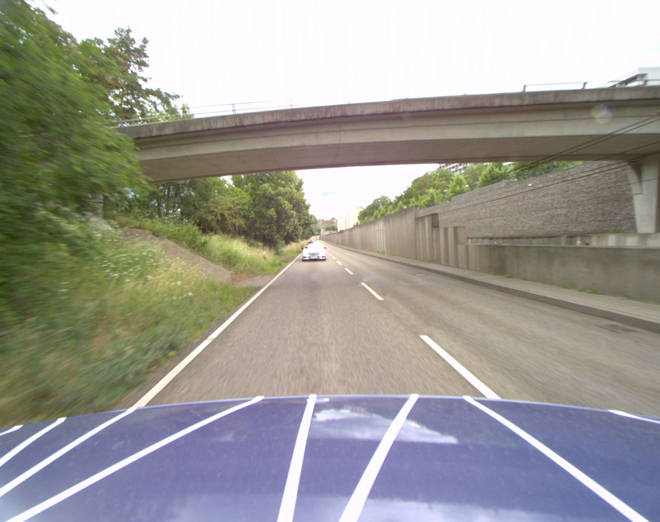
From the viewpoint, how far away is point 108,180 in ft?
12.7

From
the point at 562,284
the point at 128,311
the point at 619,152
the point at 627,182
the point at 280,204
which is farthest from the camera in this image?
the point at 280,204

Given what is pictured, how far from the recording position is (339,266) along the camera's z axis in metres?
19.0

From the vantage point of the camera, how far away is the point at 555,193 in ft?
66.6

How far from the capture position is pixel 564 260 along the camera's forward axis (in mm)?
7657

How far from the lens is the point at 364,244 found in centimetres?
3825

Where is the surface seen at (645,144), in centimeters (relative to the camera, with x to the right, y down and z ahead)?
(1270, -473, 1268)

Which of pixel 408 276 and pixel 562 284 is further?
pixel 408 276

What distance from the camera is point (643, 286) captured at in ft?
19.5

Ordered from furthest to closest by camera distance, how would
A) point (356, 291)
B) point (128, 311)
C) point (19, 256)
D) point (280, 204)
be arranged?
point (280, 204) → point (356, 291) → point (128, 311) → point (19, 256)

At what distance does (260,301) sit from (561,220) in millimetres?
20486

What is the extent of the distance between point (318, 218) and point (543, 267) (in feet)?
125

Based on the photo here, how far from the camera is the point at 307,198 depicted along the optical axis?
29041mm

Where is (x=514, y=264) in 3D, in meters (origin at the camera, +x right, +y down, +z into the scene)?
(5.57, 0.07, 9.54)

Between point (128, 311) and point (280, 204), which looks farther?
point (280, 204)

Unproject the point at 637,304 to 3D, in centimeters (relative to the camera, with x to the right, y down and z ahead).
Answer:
(578, 81, 610)

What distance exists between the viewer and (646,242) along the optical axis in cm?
1450

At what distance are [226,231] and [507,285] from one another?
20039 mm

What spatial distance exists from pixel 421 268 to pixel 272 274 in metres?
7.43

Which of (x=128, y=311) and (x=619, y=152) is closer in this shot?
(x=128, y=311)

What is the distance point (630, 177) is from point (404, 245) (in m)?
11.4

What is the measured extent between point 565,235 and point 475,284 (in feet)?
46.5

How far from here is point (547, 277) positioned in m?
8.27
